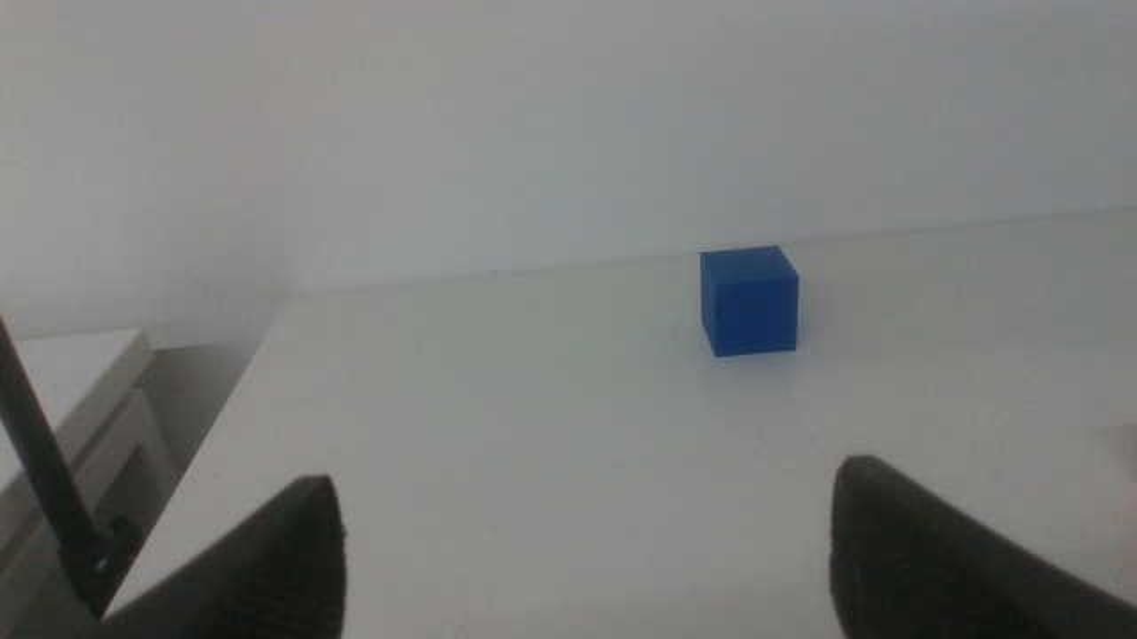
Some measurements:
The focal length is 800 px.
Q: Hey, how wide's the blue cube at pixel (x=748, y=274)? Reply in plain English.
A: Side to side, the width of the blue cube at pixel (x=748, y=274) is about 2.2 in.
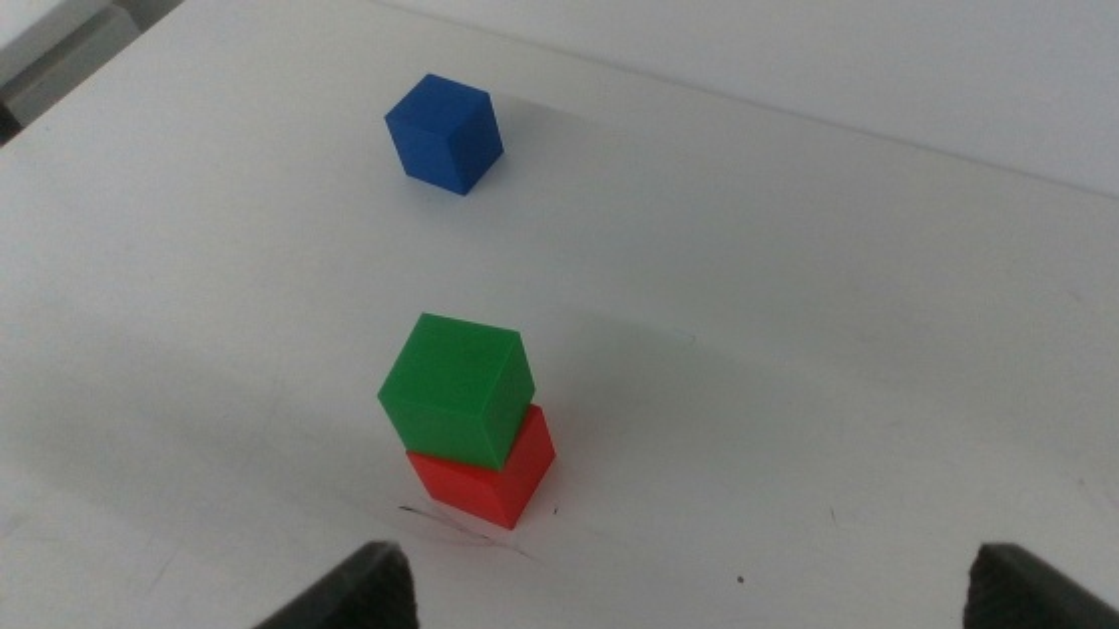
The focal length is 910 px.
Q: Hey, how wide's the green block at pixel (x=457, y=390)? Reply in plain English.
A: Side to side, the width of the green block at pixel (x=457, y=390) is about 2.7 in.
